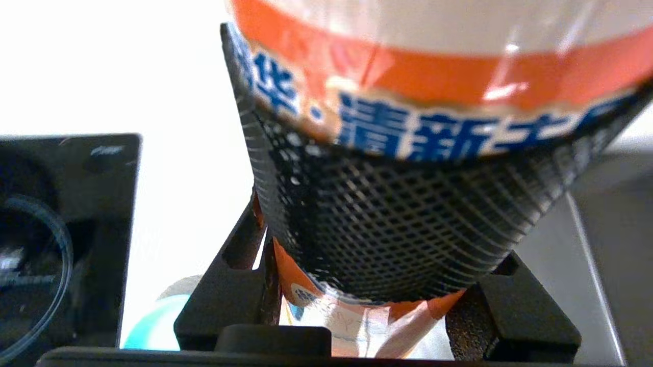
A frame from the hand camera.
Does the gap between the lens and point [158, 132] exceed 20 cm? True or false?
=> true
Can you tell how far point [103, 234] is from the camera (centimetres)?
=> 39.8 cm
Tell which is farther away: point [87, 103] or point [475, 309].
=> point [87, 103]
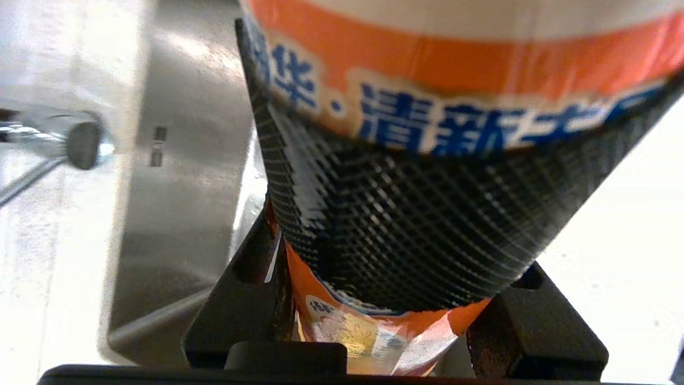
Does the gap between the lens and point [653, 313] exceed 10 cm? True or false?
=> true
Can you tell how far point [184, 231] is from the camera (centimetres)?
=> 45.6 cm
Tell which is farther away: point [608, 215] or point [136, 260].
=> point [136, 260]
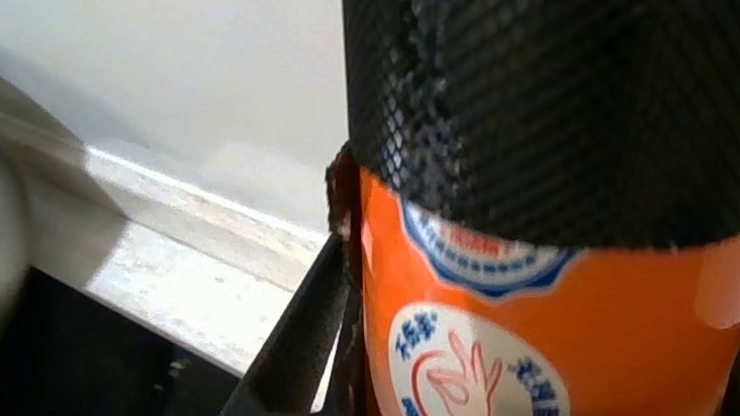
Does the gap between the lens and point [173, 8] exceed 10 cm? True or false?
=> true
Can you tell how far point [160, 253] is from the camera (centimetres)?
=> 42.1 cm
Tell which is farther away: point [140, 404] or point [194, 69].
=> point [140, 404]
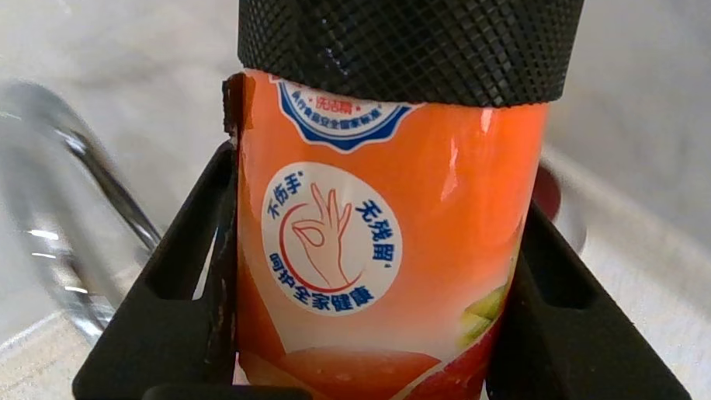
Does the gap between the lens and the tap at [44, 235] exceed 30 cm? True or false?
=> true
Can you tell how far point [12, 246] is from the camera (centimetres)?
=> 41.7 cm
Tell which is farther away: point [221, 14] or point [510, 363].
=> point [221, 14]
